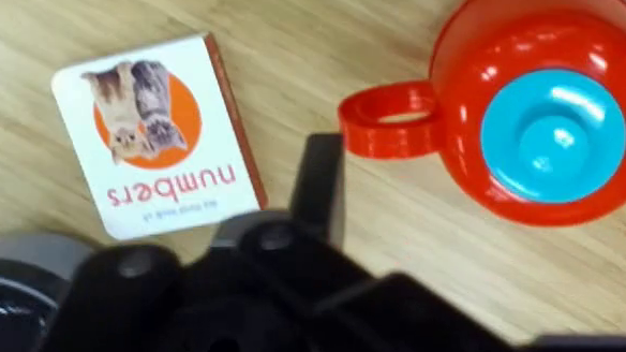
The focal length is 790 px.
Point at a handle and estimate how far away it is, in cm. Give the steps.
Location: (375, 121)
Edges: (342, 130), (438, 114)
Size in pixels = √((438 − 342)² + (130 − 114)²) = 97 px
Real size ≈ 4.1 cm
Distance from the camera = focal length × real size ÷ size in pixels = 790 × 4.1 ÷ 97 = 33.4 cm
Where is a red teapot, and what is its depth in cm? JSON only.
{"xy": [547, 105], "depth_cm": 30.8}
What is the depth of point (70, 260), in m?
0.43
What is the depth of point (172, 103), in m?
0.41
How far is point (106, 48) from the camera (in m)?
0.42
